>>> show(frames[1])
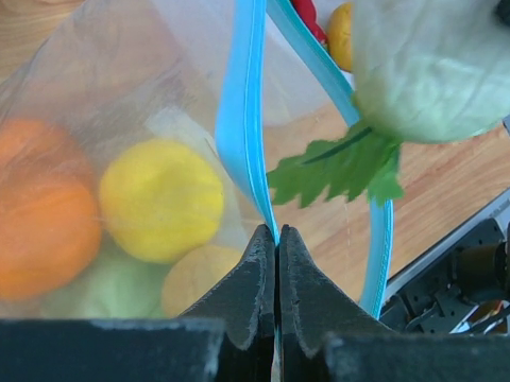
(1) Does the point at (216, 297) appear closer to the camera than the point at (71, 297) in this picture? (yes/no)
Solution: yes
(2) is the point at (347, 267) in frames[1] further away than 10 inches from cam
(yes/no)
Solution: yes
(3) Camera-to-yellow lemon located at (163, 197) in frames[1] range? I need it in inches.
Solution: 10.3
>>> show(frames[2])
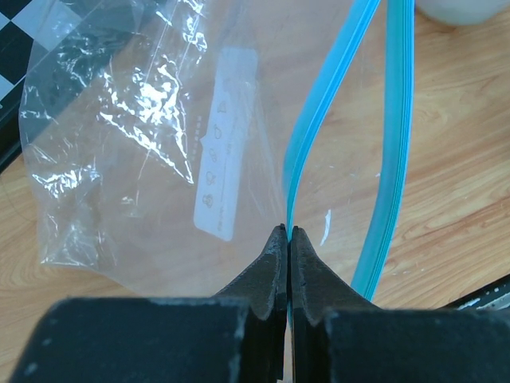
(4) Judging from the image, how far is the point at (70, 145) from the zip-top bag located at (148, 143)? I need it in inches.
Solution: 2.4
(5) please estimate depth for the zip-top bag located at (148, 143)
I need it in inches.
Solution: 11.9
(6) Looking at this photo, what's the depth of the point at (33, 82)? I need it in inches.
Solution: 10.9
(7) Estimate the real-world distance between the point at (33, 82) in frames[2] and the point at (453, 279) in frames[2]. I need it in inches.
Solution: 15.4
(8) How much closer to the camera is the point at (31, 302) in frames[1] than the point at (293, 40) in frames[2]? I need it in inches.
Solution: 3.1
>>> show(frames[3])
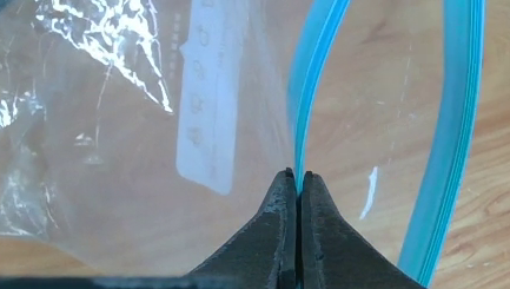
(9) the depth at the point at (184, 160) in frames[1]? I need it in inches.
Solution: 10.5
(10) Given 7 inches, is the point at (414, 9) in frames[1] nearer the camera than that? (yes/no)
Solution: yes
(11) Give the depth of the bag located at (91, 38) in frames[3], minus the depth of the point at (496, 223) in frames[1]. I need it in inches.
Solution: -11.0
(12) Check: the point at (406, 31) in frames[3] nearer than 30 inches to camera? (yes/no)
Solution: yes
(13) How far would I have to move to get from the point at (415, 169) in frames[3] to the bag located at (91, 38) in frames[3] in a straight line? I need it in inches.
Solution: 8.1
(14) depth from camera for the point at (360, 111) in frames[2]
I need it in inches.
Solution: 12.6
